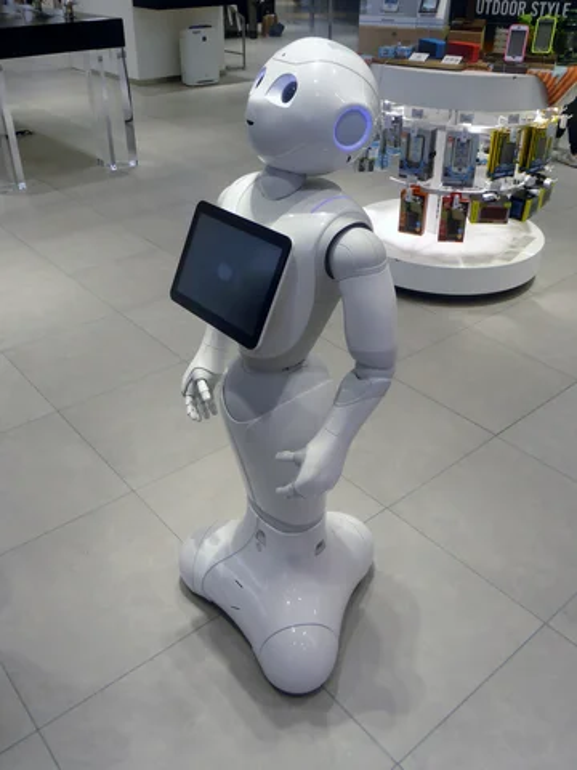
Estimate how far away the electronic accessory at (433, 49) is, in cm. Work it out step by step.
Endpoints: (417, 49), (445, 49)
Real size ~ 11.1 cm
Apparent size = 445 - 417 = 28 px
Focal length ~ 690 px
Distance from the camera = focal length * real size / apparent size = 690 * 11.1 / 28 = 273.5 cm
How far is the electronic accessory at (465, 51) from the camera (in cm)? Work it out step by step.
Endpoints: (445, 49), (480, 53)
Real size ~ 13.2 cm
Apparent size = sqrt((480 - 445)**2 + (53 - 49)**2) = 35 px
Distance from the camera = focal length * real size / apparent size = 690 * 13.2 / 35 = 260.2 cm
